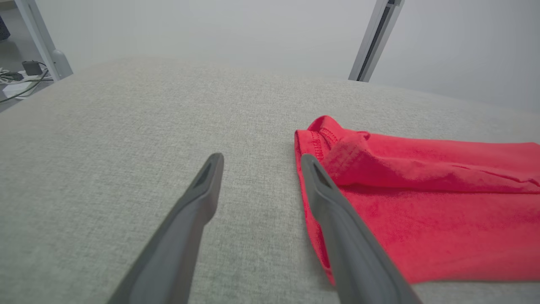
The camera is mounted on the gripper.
Between point (124, 17) and point (390, 104), the more distant from the lens is point (124, 17).
Measured from the camera, the closer of point (237, 141) and point (297, 22) is point (237, 141).
From the look of it, point (162, 58) is 371 mm from the camera.
The depth of point (204, 258) is 123 mm.
In this image, the depth of point (222, 282) is roughly 115 mm.
The distance from point (237, 141) to point (390, 104) is 232 mm.
